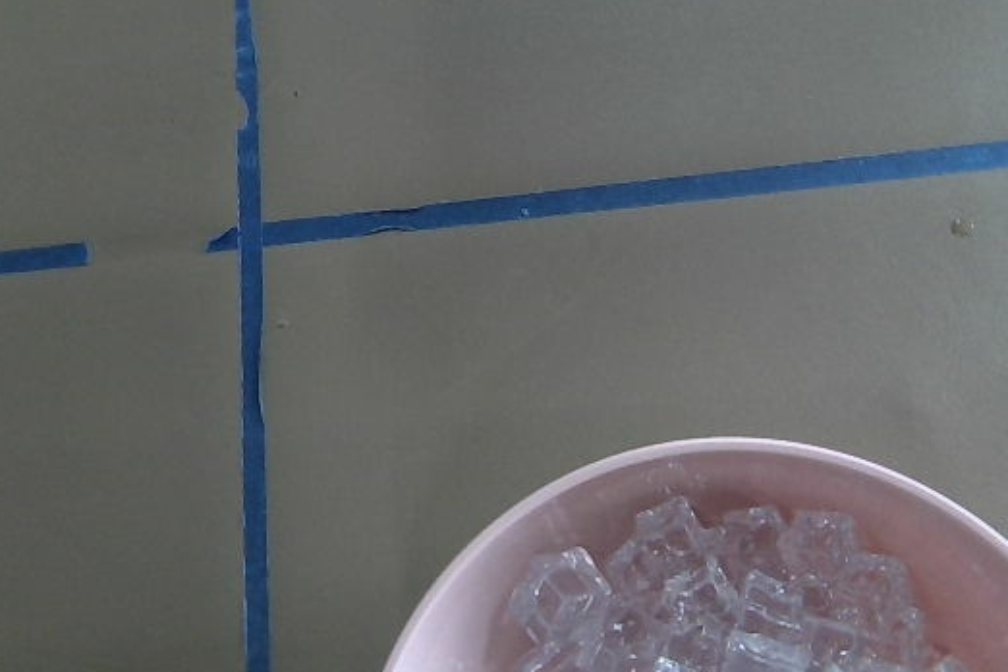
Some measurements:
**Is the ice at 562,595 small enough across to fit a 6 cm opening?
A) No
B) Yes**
B)

